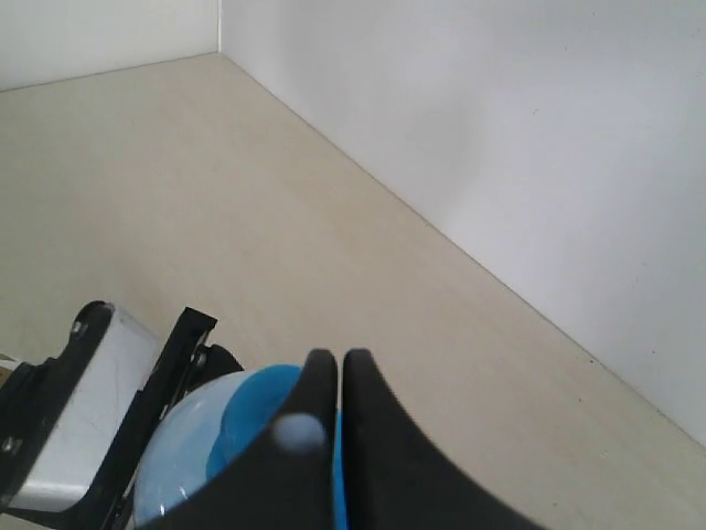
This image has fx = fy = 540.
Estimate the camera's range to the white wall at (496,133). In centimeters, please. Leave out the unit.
48.0
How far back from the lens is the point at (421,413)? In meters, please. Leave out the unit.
0.426
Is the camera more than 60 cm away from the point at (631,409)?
nope
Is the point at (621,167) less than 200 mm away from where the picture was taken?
nope
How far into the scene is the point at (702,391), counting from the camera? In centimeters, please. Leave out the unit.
43.7
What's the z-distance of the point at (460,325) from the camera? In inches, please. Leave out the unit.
19.7
